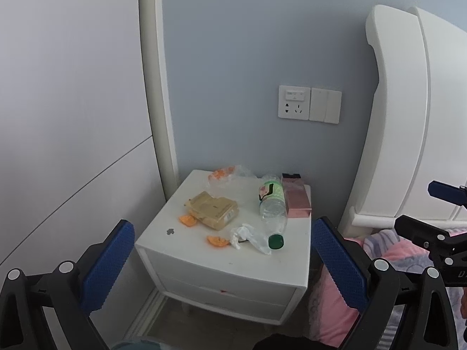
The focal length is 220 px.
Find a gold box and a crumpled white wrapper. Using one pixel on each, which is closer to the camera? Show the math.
Gold box: pixel (213, 207), depth: about 51.1 cm
Crumpled white wrapper: pixel (245, 236), depth: about 43.8 cm
Depths: 43.8 < 51.1
Answer: crumpled white wrapper
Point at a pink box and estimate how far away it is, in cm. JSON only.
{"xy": [295, 198], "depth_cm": 52.4}
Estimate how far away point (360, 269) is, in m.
0.06
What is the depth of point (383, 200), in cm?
40.0
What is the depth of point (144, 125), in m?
0.62
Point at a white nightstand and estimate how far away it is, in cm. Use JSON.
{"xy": [189, 258], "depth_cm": 41.5}
